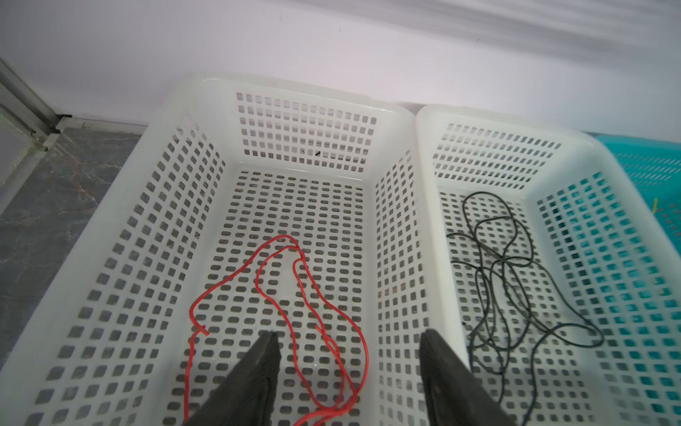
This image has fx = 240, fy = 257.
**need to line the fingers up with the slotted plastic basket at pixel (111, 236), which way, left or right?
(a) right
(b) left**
(b) left

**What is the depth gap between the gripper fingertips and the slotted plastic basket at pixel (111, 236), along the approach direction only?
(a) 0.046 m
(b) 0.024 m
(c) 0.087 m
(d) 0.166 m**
(c) 0.087 m

